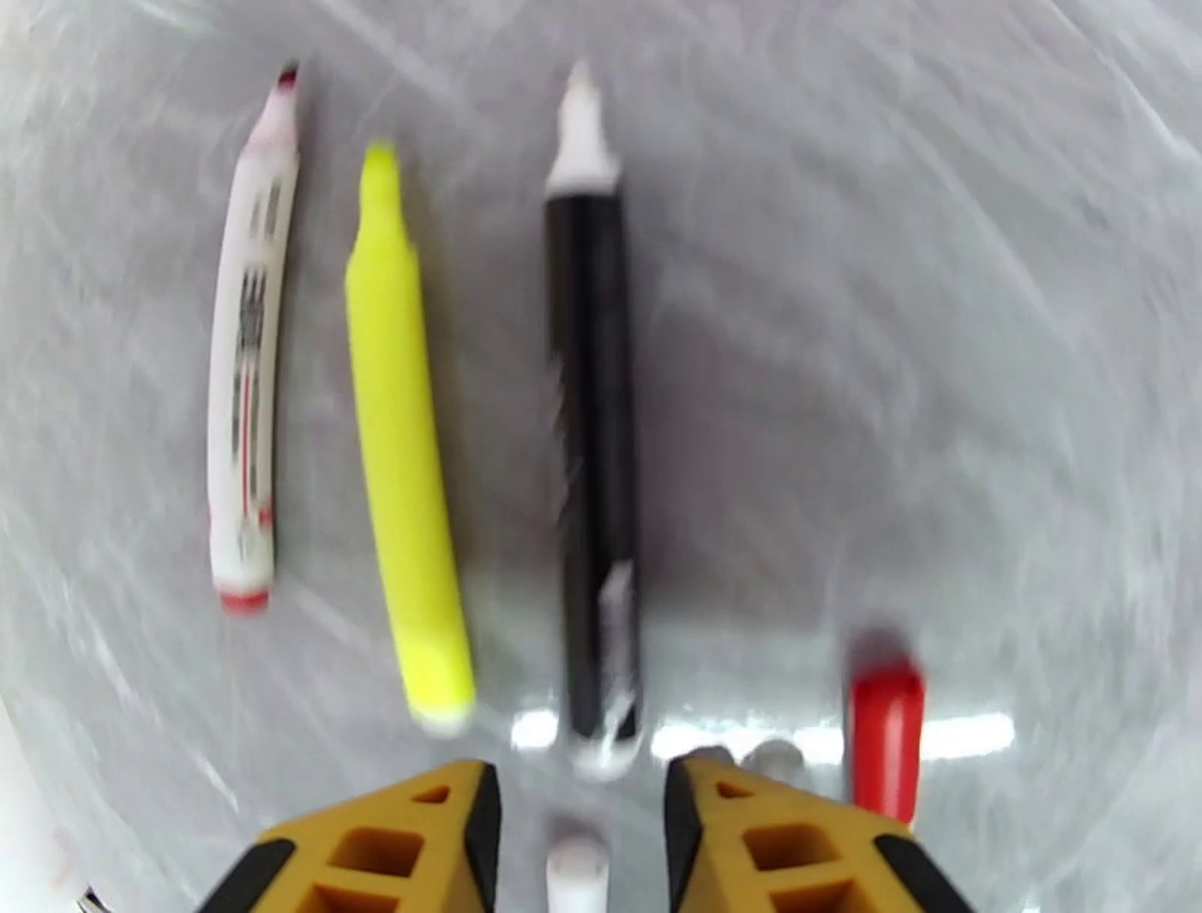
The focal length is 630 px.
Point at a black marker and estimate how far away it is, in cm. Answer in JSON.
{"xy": [594, 451], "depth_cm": 10.7}
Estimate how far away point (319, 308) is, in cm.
12.8
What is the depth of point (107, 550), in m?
0.158
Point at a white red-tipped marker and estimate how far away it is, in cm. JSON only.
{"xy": [248, 361], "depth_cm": 12.1}
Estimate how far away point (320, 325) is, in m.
0.129
